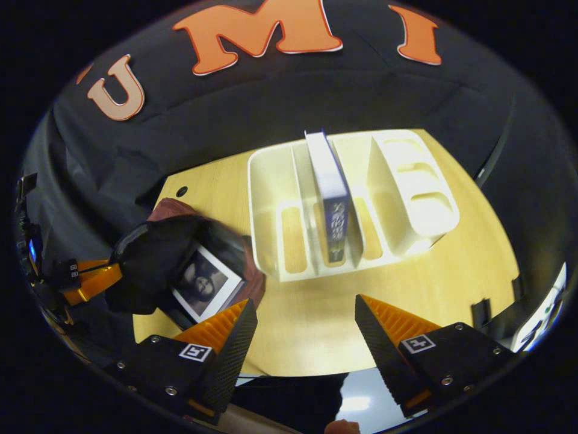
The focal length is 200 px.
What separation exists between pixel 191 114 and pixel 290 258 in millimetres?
548

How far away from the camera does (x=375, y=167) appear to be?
35.9 centimetres

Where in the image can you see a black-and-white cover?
[209,286]

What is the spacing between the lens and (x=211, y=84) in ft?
1.177

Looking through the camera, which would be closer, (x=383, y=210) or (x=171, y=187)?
(x=383, y=210)

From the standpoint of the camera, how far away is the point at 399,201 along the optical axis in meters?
0.284

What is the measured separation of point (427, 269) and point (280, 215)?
1.277ft

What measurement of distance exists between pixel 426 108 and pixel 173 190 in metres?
1.028

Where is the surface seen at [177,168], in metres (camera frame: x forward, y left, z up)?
(0.699, 0.473, 0.235)

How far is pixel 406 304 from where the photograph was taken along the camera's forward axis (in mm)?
313

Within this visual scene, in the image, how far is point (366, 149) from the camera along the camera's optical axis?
1.152 feet

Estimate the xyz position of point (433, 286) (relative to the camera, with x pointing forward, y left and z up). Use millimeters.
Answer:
(314, -319, -172)

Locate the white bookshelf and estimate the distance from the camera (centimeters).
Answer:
[295, 211], 48.2 centimeters

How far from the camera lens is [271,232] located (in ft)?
1.382

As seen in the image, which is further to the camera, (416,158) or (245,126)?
(245,126)

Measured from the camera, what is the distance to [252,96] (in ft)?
1.406

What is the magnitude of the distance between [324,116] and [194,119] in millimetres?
405

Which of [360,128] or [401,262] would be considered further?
[360,128]

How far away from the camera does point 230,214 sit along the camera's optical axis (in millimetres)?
542
